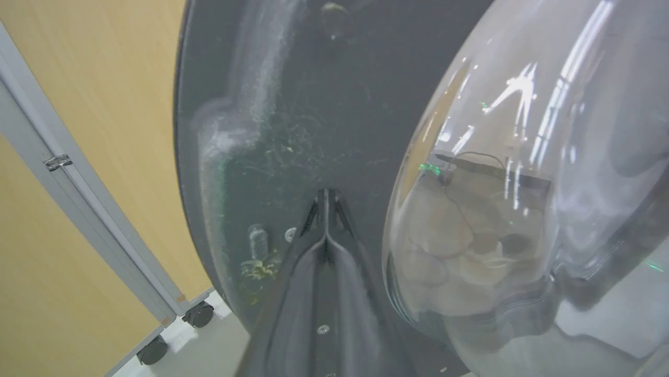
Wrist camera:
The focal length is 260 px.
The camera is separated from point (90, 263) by 50.8 centimeters.
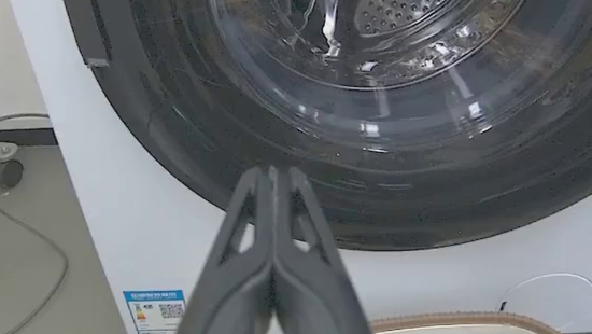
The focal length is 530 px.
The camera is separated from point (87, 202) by 51.3 centimeters.
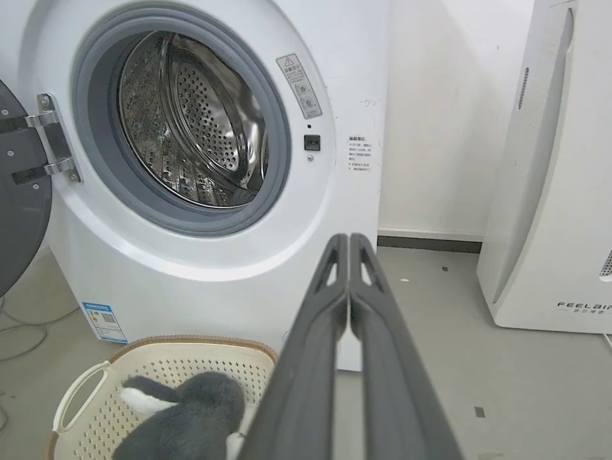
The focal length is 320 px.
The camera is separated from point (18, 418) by 65.2 centimeters.
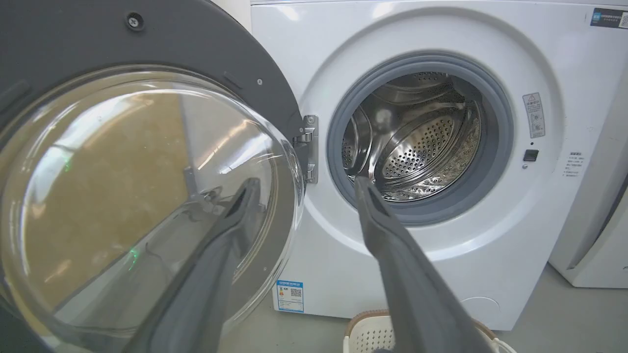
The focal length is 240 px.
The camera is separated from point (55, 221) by 18.2 centimeters.
